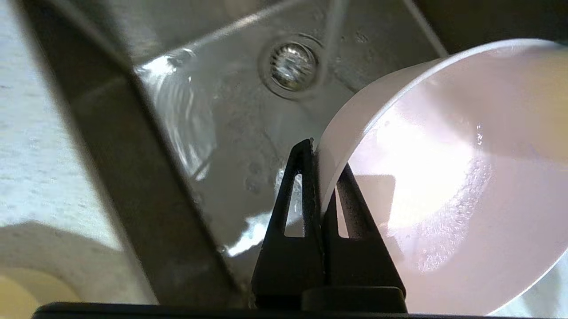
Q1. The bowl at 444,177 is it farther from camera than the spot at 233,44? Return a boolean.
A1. False

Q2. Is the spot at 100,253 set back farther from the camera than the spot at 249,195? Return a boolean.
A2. False

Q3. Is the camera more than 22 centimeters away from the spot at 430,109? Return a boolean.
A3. False

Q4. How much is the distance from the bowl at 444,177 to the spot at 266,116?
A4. 32.6 centimeters

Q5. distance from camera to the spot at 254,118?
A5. 45.5 centimeters

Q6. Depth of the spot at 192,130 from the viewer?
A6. 44.9 centimeters

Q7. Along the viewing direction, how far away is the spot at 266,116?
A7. 45.6 centimeters

